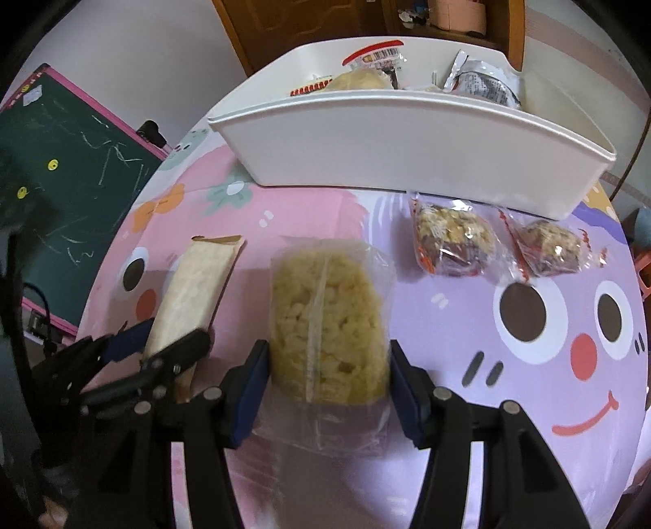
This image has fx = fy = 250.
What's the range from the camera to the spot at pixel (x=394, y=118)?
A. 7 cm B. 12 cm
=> B. 12 cm
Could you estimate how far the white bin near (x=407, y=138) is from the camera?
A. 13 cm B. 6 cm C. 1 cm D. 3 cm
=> A. 13 cm
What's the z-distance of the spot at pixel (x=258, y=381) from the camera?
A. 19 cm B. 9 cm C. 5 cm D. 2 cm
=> B. 9 cm
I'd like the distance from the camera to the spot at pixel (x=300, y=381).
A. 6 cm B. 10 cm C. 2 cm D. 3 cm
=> B. 10 cm
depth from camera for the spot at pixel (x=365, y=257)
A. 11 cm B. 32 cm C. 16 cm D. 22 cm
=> A. 11 cm
